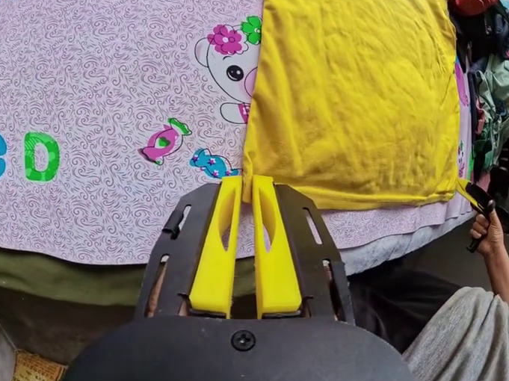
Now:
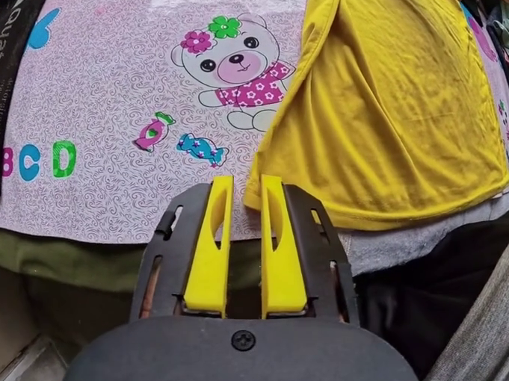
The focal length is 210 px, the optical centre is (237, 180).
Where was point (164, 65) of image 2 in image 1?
[185, 59]
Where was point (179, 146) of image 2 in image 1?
[193, 162]
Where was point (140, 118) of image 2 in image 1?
[149, 122]
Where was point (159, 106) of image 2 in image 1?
[174, 111]
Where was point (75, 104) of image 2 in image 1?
[58, 86]
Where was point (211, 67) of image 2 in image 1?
[238, 76]
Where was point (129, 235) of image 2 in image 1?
[130, 256]
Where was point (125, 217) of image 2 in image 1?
[127, 236]
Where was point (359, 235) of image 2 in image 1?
hidden
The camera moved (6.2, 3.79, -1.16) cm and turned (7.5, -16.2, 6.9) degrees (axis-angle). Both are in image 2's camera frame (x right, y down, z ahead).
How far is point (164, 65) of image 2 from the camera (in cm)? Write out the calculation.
Match in image 1: (185, 59)
Lens distortion: too large to triangulate
Depth ≈ 17.3 cm
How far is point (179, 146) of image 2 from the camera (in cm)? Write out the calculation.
Match in image 1: (193, 162)
Lens distortion: small
Without the rotation = (193, 162) rotated by (-7.5, 16.2, -6.9) degrees = (253, 191)
Parallax in x = 253 - 179 = 74 px
Pixels from centre = 253 - 237 = 16 px
Depth = (focal length * move right - pixels from centre * move ahead) / parallax = (210 * 6.2 - 16 * (-1.16)) / 74 = (1302 - (-18.56)) / 74 = 1320.56 / 74 = 17.8 cm
